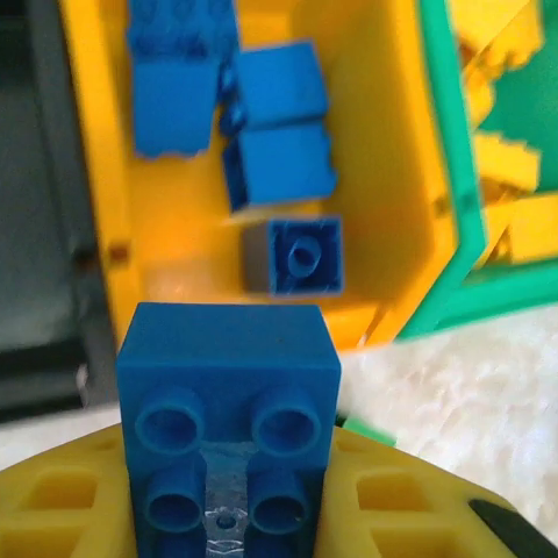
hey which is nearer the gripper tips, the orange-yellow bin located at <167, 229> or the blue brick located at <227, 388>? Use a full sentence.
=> Given the orange-yellow bin and the blue brick located at <227, 388>, the closer one to the gripper is the blue brick.
